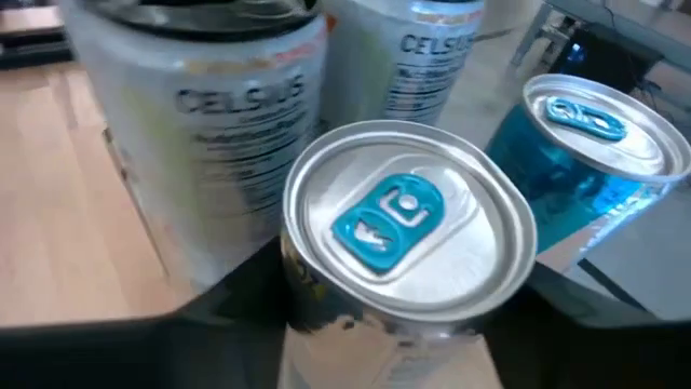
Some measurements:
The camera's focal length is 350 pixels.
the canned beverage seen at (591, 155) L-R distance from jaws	6.2 centimetres to the right.
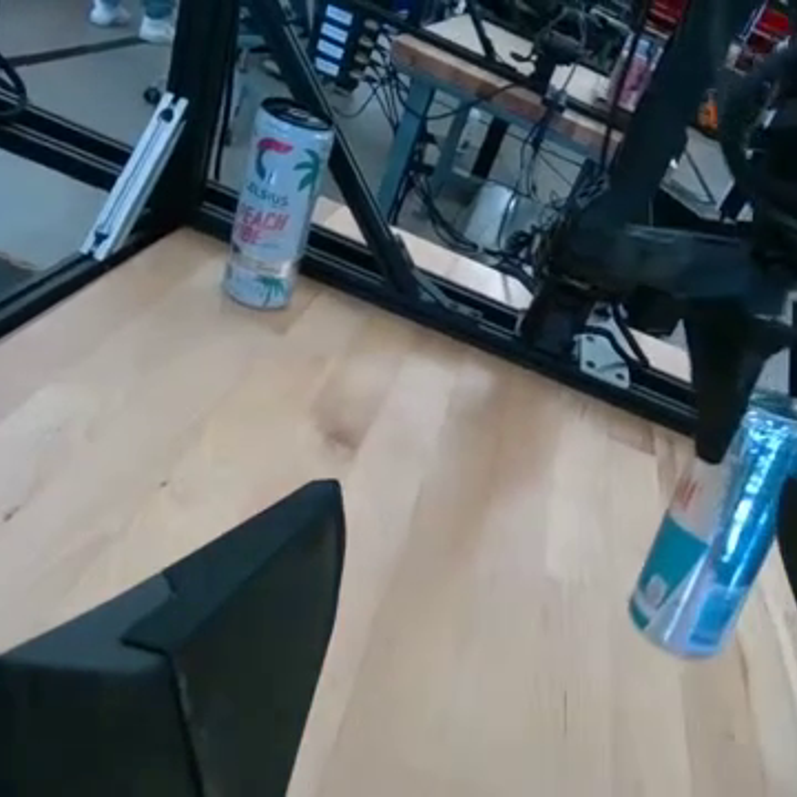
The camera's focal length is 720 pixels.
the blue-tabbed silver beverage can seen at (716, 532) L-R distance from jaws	10.0 centimetres to the right.
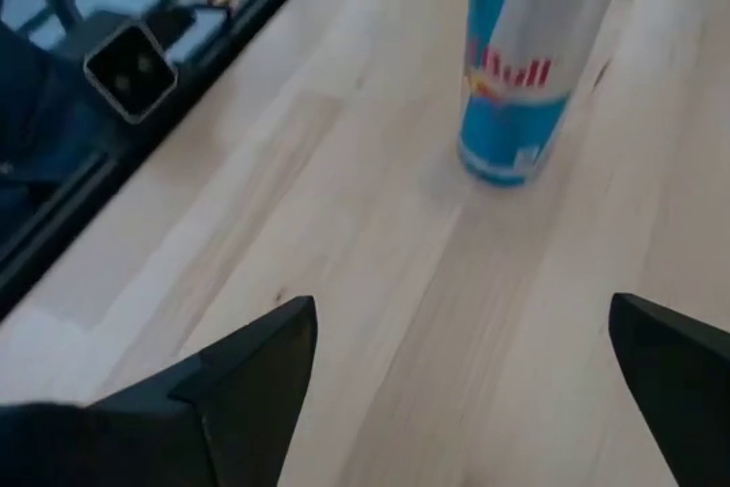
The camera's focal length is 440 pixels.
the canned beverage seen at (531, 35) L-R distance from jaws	2.9 centimetres to the right.
